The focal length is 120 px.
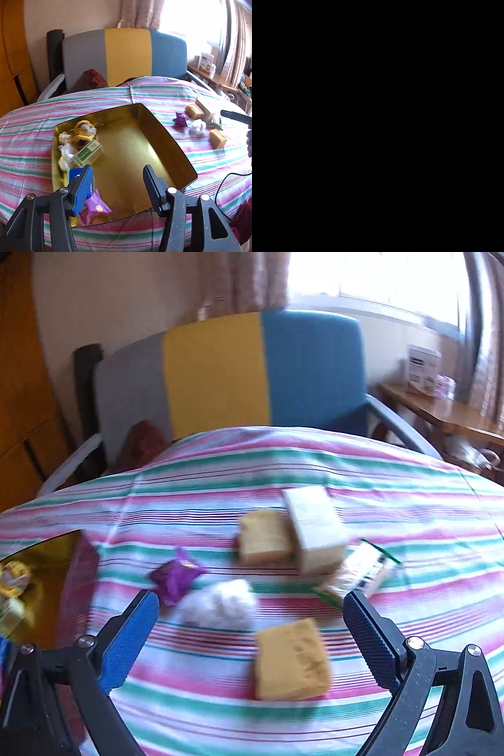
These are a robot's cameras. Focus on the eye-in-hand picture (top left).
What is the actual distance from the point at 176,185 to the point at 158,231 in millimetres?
113

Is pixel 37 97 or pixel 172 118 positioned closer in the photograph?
pixel 172 118

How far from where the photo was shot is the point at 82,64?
2.811 ft

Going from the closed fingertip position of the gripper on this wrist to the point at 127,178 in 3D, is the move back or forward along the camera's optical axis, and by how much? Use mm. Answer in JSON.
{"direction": "forward", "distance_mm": 122}

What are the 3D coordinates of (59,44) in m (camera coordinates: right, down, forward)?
(-0.565, -0.747, 0.757)

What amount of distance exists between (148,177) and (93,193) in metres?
0.16

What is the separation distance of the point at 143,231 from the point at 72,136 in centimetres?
29.0

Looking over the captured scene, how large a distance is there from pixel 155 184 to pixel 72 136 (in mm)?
278

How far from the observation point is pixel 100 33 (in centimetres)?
74.6

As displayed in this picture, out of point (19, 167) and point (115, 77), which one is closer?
point (19, 167)

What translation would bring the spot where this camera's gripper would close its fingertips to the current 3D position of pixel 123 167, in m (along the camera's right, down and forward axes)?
(0.004, 0.053, 0.141)

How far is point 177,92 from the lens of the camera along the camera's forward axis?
52.1 centimetres

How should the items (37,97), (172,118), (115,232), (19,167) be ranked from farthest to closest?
1. (37,97)
2. (172,118)
3. (19,167)
4. (115,232)

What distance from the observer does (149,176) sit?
95 mm

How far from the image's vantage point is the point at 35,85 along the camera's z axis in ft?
3.38

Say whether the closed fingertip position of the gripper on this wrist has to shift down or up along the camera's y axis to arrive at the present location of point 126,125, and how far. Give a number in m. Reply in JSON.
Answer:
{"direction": "up", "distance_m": 0.048}

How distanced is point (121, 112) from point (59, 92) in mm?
893

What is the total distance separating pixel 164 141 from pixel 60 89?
1.04m

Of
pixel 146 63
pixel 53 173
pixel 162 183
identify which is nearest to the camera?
pixel 162 183

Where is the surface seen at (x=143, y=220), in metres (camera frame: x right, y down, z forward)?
(0.038, 0.181, 0.176)

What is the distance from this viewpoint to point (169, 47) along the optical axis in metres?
0.84

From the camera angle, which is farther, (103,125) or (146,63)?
(146,63)

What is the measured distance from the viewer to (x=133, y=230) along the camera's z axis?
0.16 metres

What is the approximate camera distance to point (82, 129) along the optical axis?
0.900 feet

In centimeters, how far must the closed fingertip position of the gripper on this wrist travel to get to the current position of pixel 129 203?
13.9

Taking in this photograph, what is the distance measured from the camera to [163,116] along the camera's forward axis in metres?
0.41

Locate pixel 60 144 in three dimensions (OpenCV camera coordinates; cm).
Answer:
(-18.2, 4.8, 29.3)
